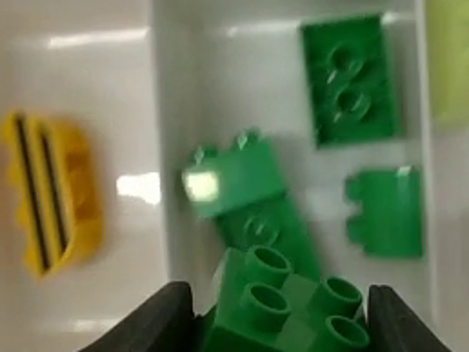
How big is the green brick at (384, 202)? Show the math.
True size ≈ 3.0 cm
Opposite edges: (384, 169), (384, 256)
Size in the image = 256 - 169 = 87 px
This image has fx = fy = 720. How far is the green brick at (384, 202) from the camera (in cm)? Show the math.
Depth = focal length × true size / size in the image = 720 × 3.0 / 87 = 24.8 cm
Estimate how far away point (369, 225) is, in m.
0.252
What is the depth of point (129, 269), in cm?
29.7
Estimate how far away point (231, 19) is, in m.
0.283
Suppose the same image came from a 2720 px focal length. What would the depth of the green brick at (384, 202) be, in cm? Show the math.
Depth = focal length × true size / size in the image = 2720 × 3.0 / 87 = 93.8 cm
